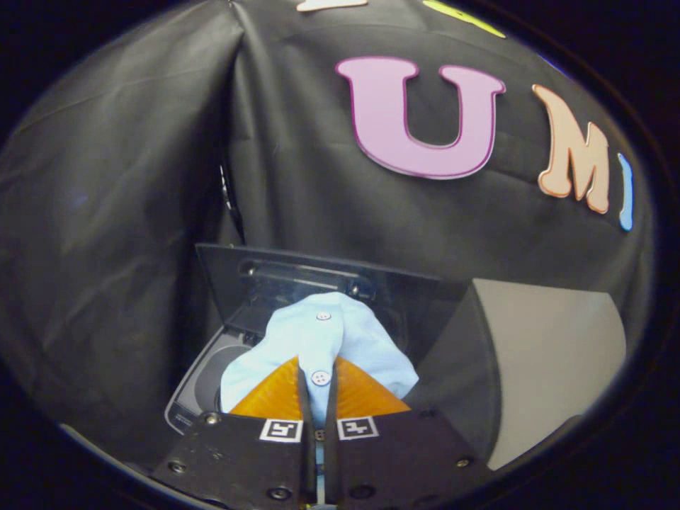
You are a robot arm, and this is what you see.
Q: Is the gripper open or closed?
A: The gripper is closed, pinching what it holds.
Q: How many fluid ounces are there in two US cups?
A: 16 fluid ounces
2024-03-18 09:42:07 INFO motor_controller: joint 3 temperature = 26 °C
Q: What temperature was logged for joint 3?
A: The logged temperature for joint 3 was 26 °C.
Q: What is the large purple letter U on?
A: The black sheeting
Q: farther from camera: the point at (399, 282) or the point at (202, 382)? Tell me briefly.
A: Probably the point at (202, 382).
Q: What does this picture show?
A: A robot gripper with orange fingers holds a light blue piece of fabric with buttons in front of a dark, open-lidded object, with black sheeting and colourful letters behind.
